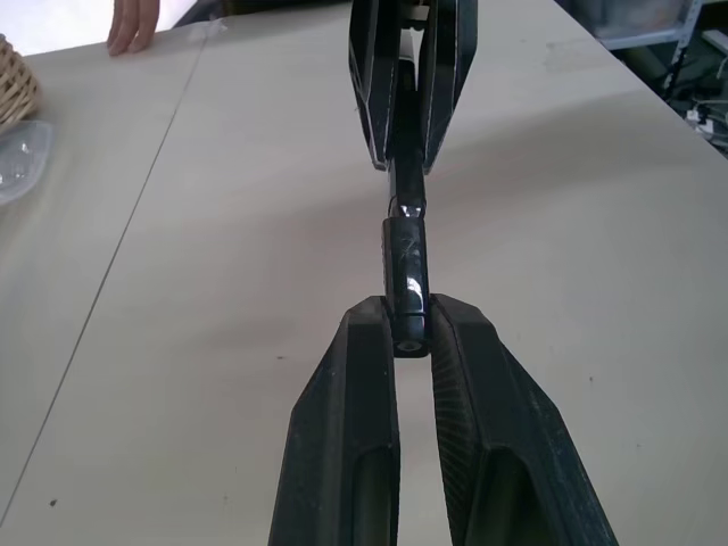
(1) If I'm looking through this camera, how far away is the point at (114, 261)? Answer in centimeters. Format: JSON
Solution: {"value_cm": 29.0}
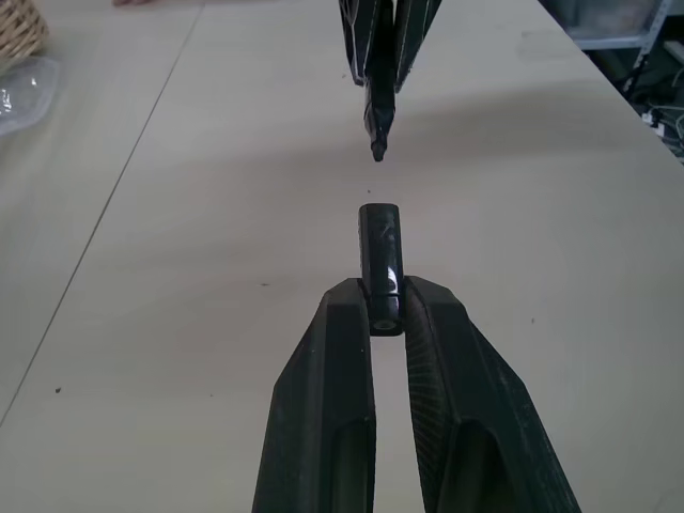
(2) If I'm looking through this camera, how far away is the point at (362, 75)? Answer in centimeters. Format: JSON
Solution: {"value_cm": 12.8}
